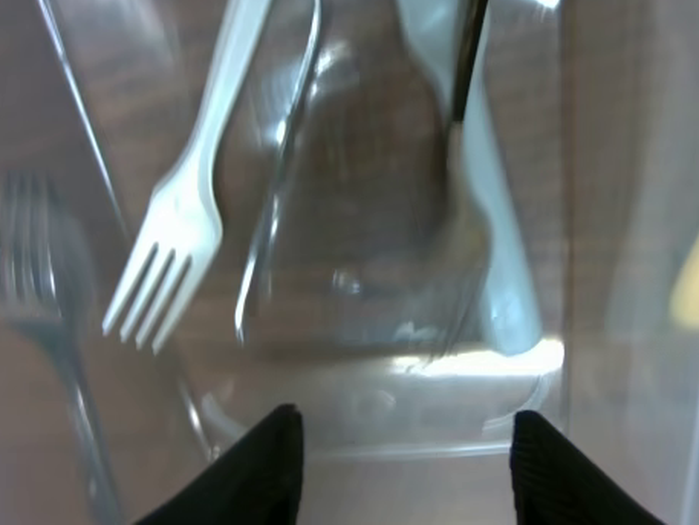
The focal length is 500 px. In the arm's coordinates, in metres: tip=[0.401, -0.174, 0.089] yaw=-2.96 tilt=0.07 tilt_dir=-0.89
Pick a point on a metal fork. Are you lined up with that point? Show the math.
Metal fork: pixel (39, 271)
Going straight down, the gripper lands at: (417, 244)
Error right in the image ≈ -0.149 m
Error up in the image ≈ -0.015 m
Image right, in the arm's axes = (cos(yaw), sin(yaw)) = (cos(-2.96), sin(-2.96)) = (-0.984, -0.181)
Image up, in the arm's axes = (-sin(yaw), cos(yaw)) = (0.181, -0.984)
Move = error right × image right + error up × image up = -0.149 × (-0.984, -0.181) + (-0.015) × (0.181, -0.984) = (0.144, 0.042) m
New position = tip + move = (0.401, -0.174) + (0.144, 0.042) = (0.545, -0.132) m
Distance to move = √(0.144² + 0.042²) = 0.150 m
Lined up (within 0.02 m)? 0.150 ≥ 0.02, so no
